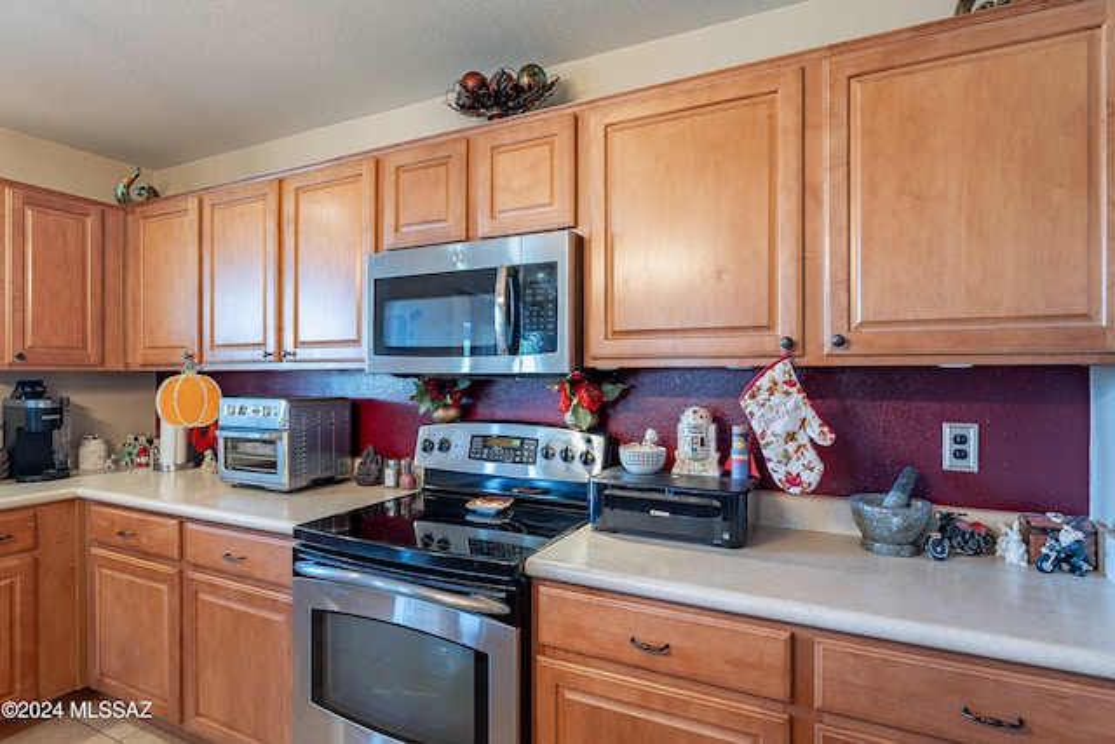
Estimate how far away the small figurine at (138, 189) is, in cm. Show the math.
Opposite edges: (119, 205), (147, 182)
Physical span ≈ 17.6 cm
Span in the image = √((147 - 119)² + (205 - 182)²) = 36 px
Focal length ≈ 560 px
Distance from the camera = focal length · physical span / span in the image = 560 · 17.6 / 36 = 273.8 cm
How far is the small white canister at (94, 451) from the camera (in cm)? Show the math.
Opposite edges: (93, 435), (93, 471)
Physical span ≈ 17.2 cm
Span in the image = 471 - 435 = 36 px
Distance from the camera = focal length · physical span / span in the image = 560 · 17.2 / 36 = 267.6 cm
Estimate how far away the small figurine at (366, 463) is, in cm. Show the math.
Opposite edges: (367, 445), (367, 486)
Physical span ≈ 16.7 cm
Span in the image = 486 - 445 = 41 px
Distance from the camera = focal length · physical span / span in the image = 560 · 16.7 / 41 = 228.1 cm
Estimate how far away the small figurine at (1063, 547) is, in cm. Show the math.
Opposite edges: (1034, 564), (1092, 564)
Physical span ≈ 13.4 cm
Span in the image = 1092 - 1034 = 58 px
Distance from the camera = focal length · physical span / span in the image = 560 · 13.4 / 58 = 129.4 cm
